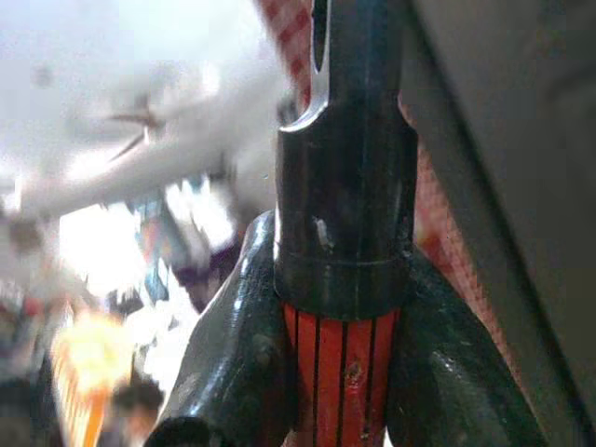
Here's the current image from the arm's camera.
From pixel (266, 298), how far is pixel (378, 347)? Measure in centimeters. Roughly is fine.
2 centimeters

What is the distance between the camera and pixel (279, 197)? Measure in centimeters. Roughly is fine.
6 centimeters

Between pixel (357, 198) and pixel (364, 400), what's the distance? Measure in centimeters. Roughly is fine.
3 centimeters

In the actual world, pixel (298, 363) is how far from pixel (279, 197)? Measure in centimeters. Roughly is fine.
3 centimeters

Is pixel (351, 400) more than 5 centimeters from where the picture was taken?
yes

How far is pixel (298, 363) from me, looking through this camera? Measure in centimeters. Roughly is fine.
6 centimeters

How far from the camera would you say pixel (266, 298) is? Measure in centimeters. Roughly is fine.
6 centimeters

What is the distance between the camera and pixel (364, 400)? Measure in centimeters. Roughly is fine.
6 centimeters

